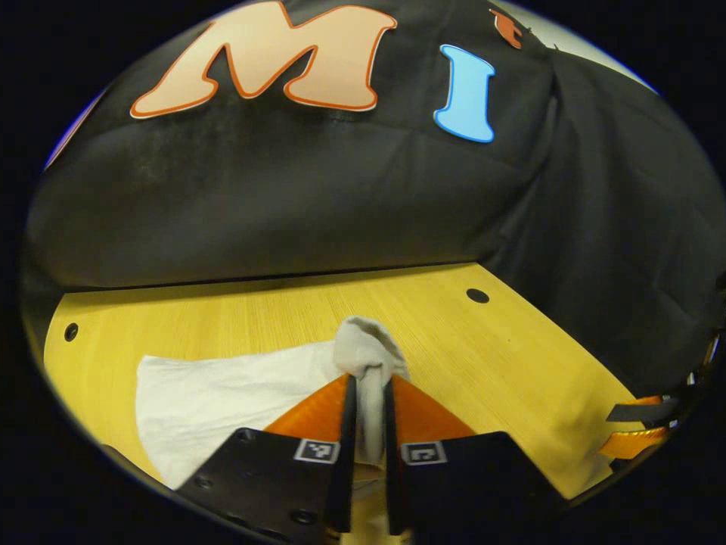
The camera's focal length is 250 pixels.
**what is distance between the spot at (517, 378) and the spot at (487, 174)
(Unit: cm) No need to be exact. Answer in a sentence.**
The vector from the spot at (517, 378) to the spot at (487, 174) has a length of 42 cm.

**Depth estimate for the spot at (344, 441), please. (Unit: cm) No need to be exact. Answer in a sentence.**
The distance between the lens and the spot at (344, 441) is 7 cm.

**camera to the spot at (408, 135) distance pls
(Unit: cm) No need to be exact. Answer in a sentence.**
The spot at (408, 135) has a depth from the camera of 29 cm.

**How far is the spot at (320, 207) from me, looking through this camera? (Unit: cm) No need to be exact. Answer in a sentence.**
From the viewpoint of this photo, the spot at (320, 207) is 31 cm away.

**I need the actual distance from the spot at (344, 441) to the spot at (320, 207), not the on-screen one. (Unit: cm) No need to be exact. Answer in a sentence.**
The distance of the spot at (344, 441) from the spot at (320, 207) is about 30 cm.

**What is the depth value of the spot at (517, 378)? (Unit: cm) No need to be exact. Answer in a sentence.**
As far as I can tell, the spot at (517, 378) is 29 cm from the camera.

